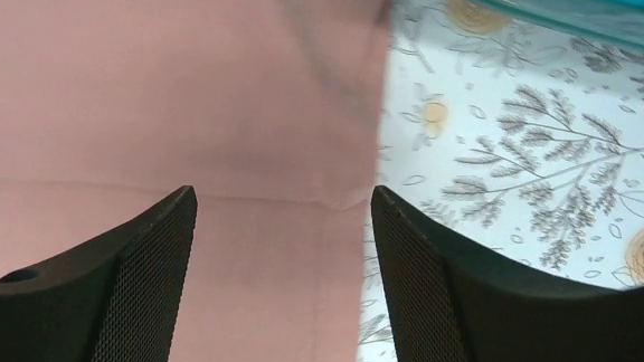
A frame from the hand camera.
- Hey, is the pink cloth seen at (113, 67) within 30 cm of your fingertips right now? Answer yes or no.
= yes
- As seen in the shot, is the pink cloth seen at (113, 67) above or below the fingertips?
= above
